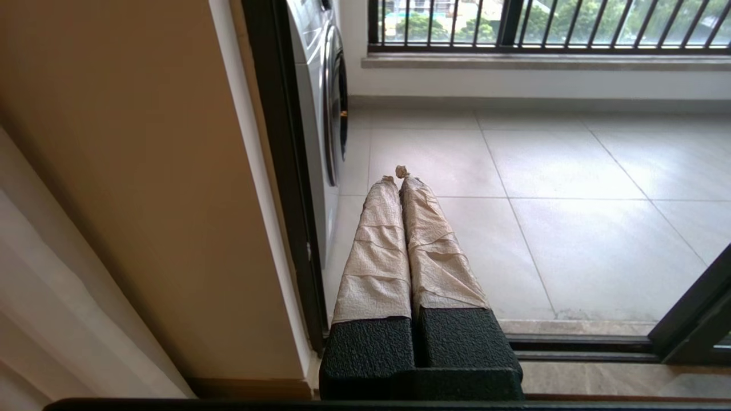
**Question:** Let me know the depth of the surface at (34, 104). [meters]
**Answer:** 0.421 meters

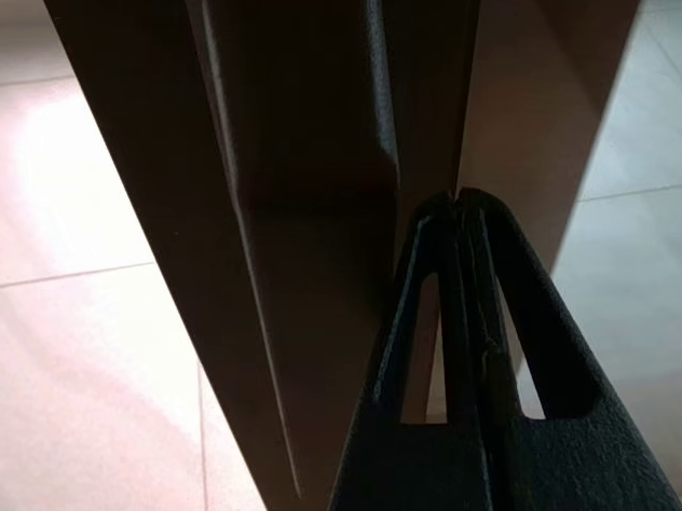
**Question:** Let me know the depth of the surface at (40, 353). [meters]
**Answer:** 1.269 meters

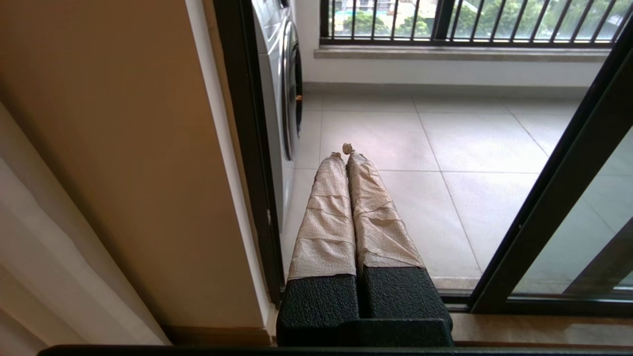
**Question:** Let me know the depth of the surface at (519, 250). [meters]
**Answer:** 0.801 meters

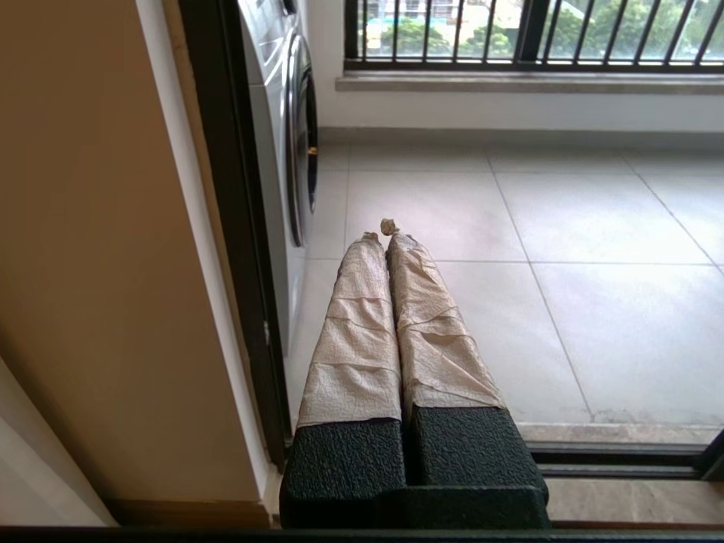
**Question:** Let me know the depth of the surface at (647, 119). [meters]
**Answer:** 2.111 meters

